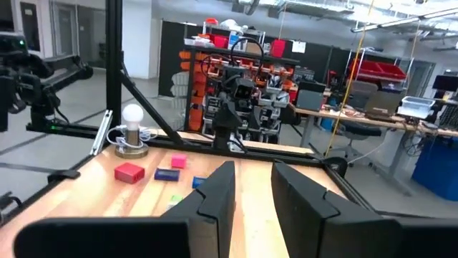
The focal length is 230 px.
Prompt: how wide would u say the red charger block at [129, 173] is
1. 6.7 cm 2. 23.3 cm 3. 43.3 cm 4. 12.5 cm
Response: 1.

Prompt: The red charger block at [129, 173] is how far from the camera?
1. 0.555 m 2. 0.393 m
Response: 1.

